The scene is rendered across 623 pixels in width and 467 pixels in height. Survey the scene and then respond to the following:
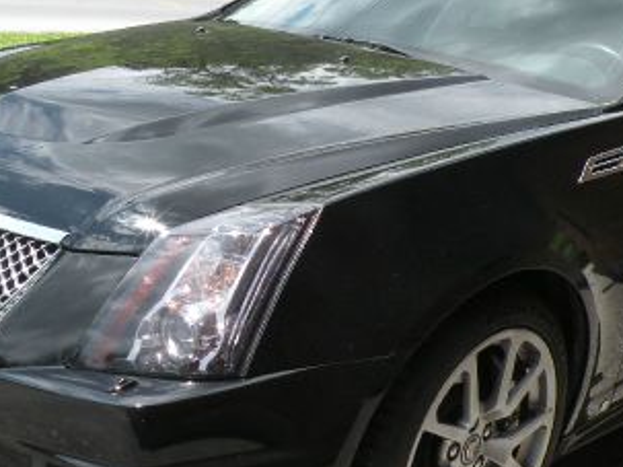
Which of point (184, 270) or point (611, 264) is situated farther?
point (611, 264)

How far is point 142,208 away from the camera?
2.39 metres

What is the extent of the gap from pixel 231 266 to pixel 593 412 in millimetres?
1414

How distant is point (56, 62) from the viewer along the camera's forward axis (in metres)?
3.34

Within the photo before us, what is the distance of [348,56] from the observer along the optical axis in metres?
3.54

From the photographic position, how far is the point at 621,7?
11.9 feet

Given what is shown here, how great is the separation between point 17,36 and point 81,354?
501 inches

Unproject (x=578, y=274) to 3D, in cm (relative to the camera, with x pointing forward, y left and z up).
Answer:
(293, -67, -10)

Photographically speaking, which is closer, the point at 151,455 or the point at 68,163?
the point at 151,455

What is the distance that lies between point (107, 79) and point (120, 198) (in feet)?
2.69

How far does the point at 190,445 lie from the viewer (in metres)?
2.21

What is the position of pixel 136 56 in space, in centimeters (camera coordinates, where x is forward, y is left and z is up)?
(345, 51, 51)

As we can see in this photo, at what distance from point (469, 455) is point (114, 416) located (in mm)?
985

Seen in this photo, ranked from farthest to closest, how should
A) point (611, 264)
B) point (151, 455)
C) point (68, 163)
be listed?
point (611, 264) → point (68, 163) → point (151, 455)

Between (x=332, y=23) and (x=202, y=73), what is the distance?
0.83 metres

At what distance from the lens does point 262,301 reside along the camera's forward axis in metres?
2.27

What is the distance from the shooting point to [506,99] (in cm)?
318

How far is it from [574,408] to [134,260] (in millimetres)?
1414

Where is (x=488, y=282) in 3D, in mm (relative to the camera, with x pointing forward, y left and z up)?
(2637, -399, -111)

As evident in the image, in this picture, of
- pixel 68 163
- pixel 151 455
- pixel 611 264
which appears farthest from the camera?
pixel 611 264

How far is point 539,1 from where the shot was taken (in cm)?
374

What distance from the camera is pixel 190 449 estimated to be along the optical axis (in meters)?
2.22

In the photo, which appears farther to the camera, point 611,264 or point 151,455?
point 611,264
